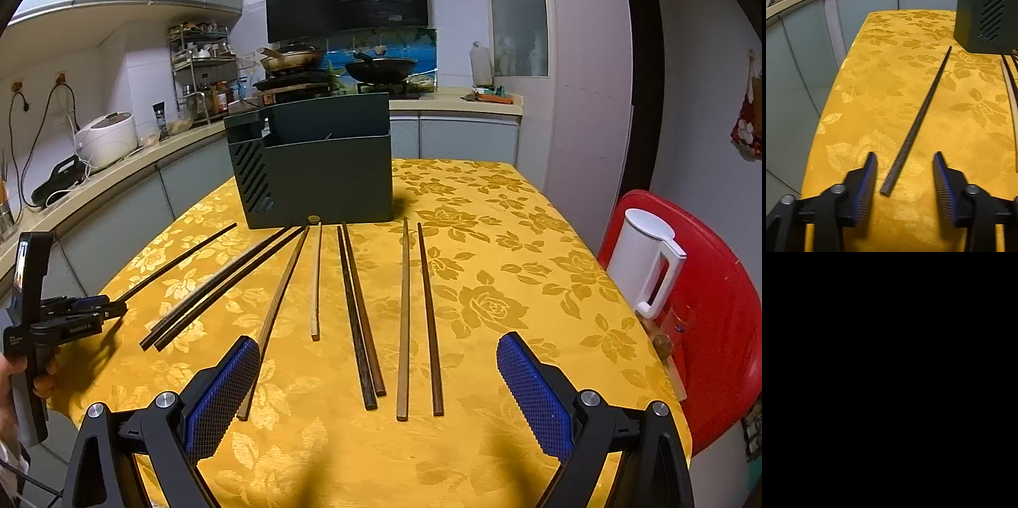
1. More than 100 centimetres between the camera and the point at (787, 97)?
no
2. If I drew a straight line from the dark holder at (1004, 22) to the yellow cloth at (876, 86), how long would it be? A rough figure will do. Spell it out.
twenty-three centimetres
3. distance from the point at (856, 172) to the point at (787, 97)? A rough figure will do. Spell it out.
sixty-four centimetres
4. How far apart are the point at (962, 49) and the point at (930, 178) in real space, point to point? A rough figure will do. Spell it out.
twenty-three centimetres
5. Depth to the yellow cloth at (876, 86), please. A rough figure will do. Spell it out.
nineteen centimetres
6. What depth does the camera see the dark holder at (1004, 22) at? A rough figure will do. Spell it out.
nineteen centimetres
7. Report the depth value at the point at (985, 122). A rough figure will do. Spell it out.
fifteen centimetres
8. Along the viewing direction, how far away is the point at (930, 178)? A rough figure will do. Spell it out.
twelve centimetres
